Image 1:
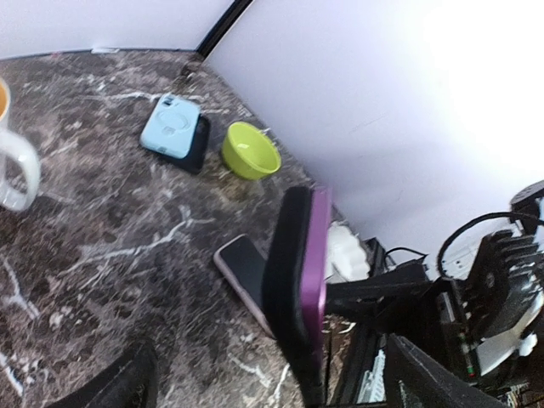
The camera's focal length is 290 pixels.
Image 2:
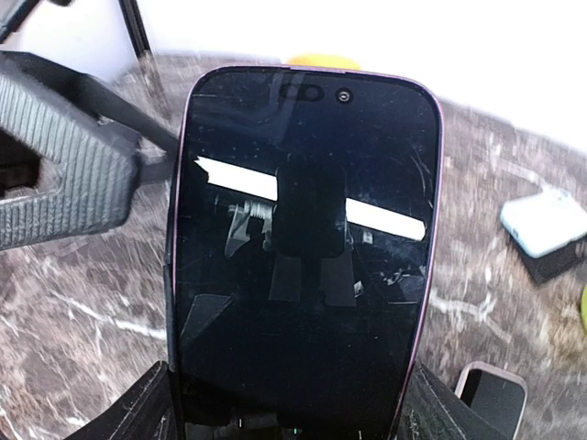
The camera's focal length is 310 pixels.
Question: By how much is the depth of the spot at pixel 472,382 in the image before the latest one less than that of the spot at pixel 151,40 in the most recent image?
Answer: 50.9 centimeters.

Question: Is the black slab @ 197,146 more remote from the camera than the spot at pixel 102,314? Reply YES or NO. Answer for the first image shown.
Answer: YES.

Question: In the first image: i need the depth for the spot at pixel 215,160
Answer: Around 49.3 centimeters.

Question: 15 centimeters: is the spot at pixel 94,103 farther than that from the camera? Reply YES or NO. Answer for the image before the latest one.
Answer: YES.

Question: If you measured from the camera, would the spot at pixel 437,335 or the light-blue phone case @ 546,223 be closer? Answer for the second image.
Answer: The spot at pixel 437,335.

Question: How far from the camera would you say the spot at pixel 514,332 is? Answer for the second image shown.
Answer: Around 24.7 centimeters.

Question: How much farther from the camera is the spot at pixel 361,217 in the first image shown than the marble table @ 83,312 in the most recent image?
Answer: 48.2 centimeters.

